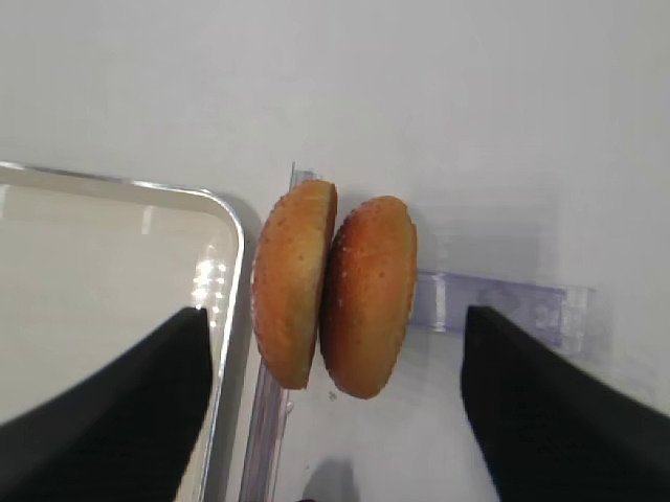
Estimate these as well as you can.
How far must the end effector move forward until its tips are level with the tray near (x=106, y=255)?
(A) 0.174 meters
(B) 0.327 meters
(A)
Sideways adjustment for the tray near (x=106, y=255)?
(A) left by 0.135 meters
(B) right by 0.135 meters
(A)
